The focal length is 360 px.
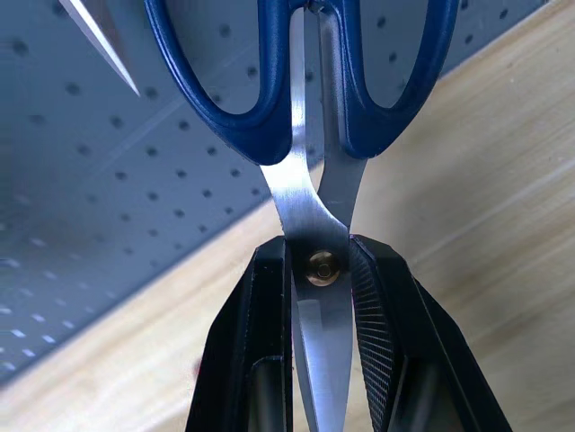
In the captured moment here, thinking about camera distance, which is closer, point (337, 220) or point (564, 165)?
point (337, 220)

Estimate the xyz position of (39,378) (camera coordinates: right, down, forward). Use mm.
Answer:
(-220, 145, 313)

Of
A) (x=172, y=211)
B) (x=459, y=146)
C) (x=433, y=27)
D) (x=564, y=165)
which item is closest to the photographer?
(x=433, y=27)

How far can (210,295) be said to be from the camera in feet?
0.85

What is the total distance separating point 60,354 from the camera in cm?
31.3

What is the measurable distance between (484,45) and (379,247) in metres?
0.23

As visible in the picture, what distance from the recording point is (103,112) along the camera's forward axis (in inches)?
7.29

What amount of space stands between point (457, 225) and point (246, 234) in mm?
146

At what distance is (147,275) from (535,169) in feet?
0.93

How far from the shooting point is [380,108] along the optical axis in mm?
87

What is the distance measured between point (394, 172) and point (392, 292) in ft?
0.58

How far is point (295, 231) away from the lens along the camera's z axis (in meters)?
0.10

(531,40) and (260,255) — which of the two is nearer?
(260,255)

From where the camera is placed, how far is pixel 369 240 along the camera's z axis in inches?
3.66

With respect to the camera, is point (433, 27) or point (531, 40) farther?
point (531, 40)

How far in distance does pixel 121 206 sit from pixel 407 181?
0.625 feet

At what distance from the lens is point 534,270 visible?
17.3 centimetres

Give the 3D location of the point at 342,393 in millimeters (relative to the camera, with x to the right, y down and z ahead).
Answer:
(18, 55, 109)

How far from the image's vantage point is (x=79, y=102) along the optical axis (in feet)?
0.58

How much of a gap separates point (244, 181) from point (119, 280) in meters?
0.14

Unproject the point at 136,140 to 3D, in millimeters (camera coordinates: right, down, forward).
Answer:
(-87, -44, 205)

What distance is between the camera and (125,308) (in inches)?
11.72

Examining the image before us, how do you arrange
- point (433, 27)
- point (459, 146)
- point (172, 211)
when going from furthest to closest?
point (172, 211) > point (459, 146) > point (433, 27)
